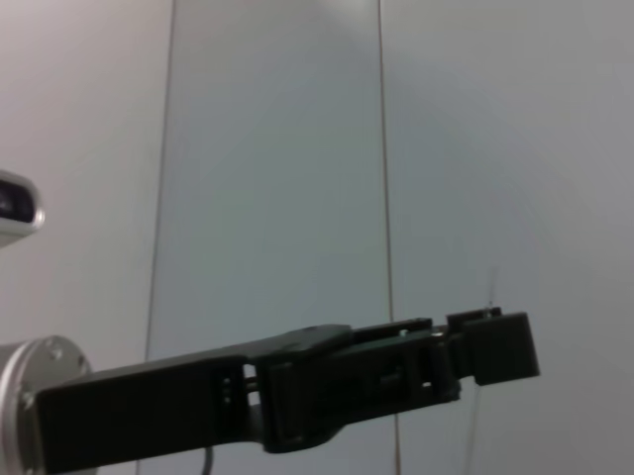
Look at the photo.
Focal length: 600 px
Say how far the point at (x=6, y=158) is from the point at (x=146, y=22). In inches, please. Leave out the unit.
12.3

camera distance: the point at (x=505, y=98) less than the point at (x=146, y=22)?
yes

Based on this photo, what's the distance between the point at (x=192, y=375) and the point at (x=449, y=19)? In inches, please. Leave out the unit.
20.7

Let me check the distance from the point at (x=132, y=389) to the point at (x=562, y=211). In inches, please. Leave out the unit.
15.9

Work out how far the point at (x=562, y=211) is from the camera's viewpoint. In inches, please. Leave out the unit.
19.0

